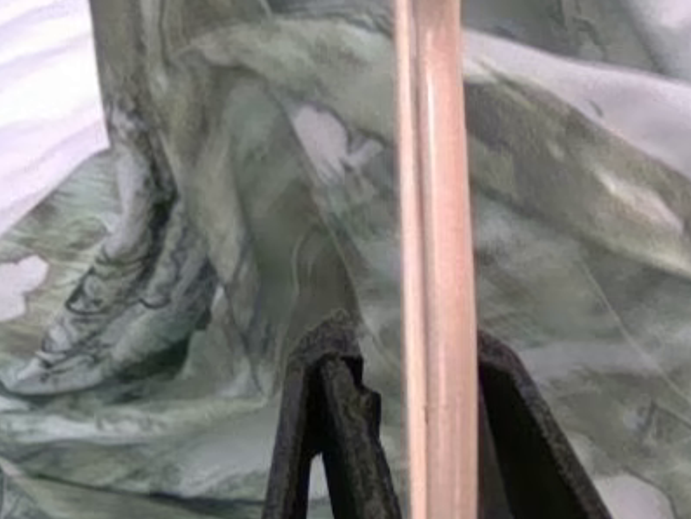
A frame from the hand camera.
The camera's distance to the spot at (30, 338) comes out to 0.382 m.
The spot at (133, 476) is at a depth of 0.346 m.
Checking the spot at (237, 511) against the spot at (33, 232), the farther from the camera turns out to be the spot at (33, 232).
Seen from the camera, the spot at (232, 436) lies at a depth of 0.334 m.
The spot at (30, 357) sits 0.370 m from the camera.
